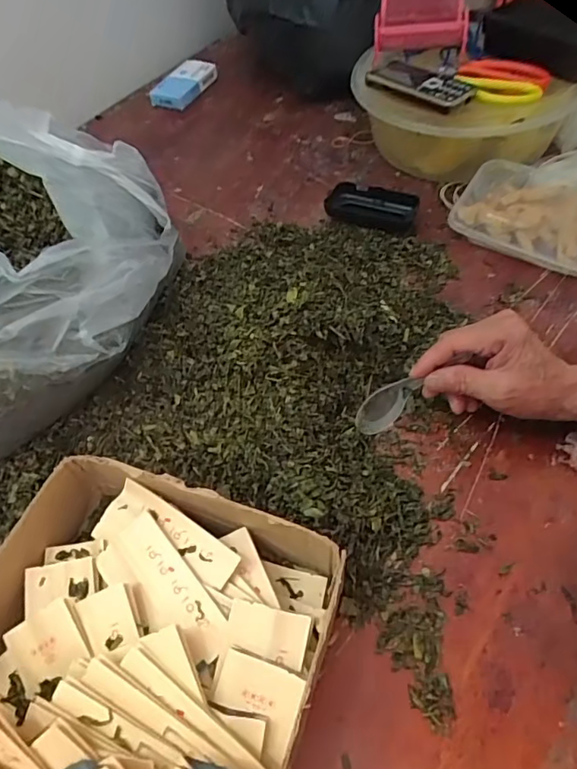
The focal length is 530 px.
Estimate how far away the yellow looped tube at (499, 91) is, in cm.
58.7
